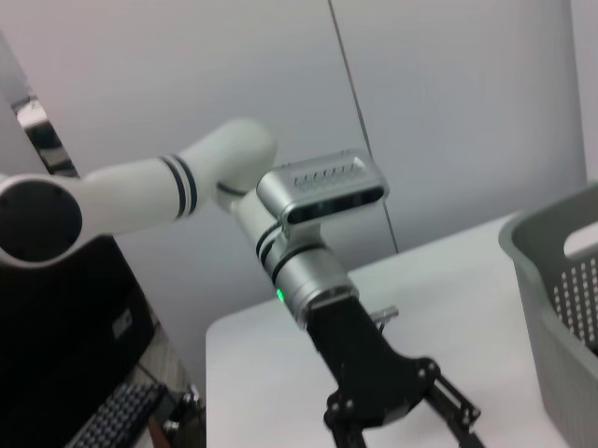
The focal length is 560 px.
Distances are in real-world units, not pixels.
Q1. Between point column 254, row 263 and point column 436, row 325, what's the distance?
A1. 31.9 cm

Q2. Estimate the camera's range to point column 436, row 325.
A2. 66.1 cm

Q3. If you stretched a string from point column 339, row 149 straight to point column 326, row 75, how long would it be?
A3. 10.6 cm

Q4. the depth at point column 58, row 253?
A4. 43.3 cm

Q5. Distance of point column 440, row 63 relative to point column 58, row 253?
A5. 53.8 cm

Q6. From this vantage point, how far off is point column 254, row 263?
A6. 87.4 cm

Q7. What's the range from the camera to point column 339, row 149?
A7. 79.3 cm

